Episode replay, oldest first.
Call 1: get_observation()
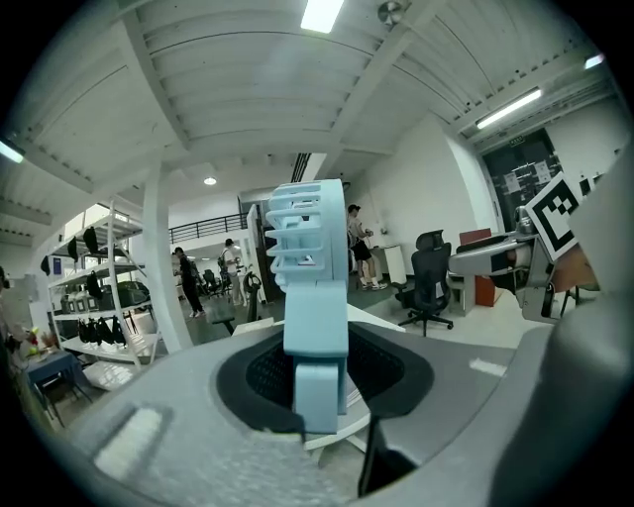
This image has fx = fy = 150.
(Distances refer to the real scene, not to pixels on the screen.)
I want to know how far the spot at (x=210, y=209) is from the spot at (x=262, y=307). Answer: 5.3 m
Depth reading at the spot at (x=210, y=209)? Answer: 5.6 m
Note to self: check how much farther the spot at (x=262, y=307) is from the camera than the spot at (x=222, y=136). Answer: 1.6 m
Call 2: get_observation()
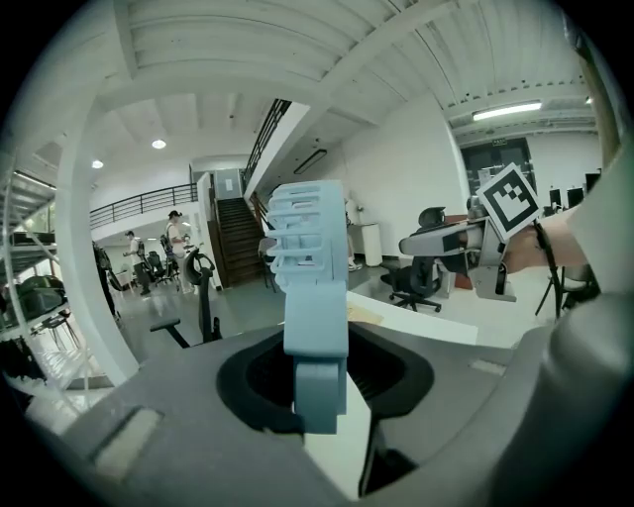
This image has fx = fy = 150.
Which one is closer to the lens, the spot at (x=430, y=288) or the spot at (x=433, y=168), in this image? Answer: the spot at (x=430, y=288)
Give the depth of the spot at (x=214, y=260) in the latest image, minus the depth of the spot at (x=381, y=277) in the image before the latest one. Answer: -0.7 m
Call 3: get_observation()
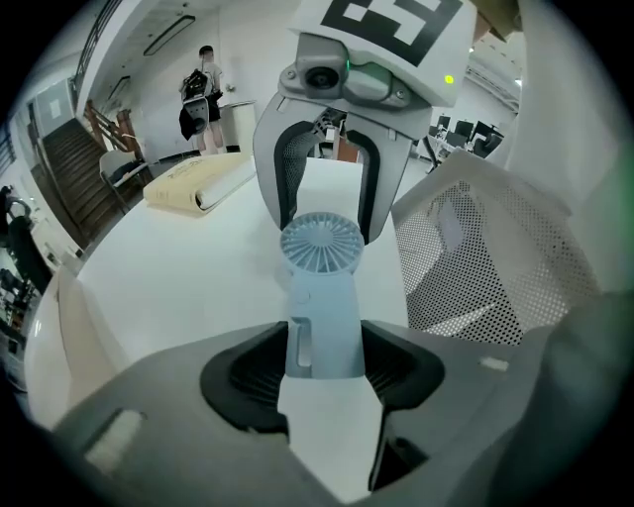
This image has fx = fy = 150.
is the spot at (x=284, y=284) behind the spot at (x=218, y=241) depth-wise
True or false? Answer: false
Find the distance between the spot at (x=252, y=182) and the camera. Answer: 0.3 m
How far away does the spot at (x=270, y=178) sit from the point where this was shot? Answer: 0.1 m
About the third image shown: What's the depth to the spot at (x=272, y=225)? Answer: 0.2 m
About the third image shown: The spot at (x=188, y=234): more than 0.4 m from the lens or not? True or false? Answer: false
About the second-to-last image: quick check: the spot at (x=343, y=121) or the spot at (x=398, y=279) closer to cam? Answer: the spot at (x=398, y=279)
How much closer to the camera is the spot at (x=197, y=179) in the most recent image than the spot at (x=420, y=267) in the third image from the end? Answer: 1.1 m
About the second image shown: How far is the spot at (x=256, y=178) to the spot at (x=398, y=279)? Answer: 4.4 m
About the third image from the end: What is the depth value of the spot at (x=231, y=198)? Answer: 6.0 m
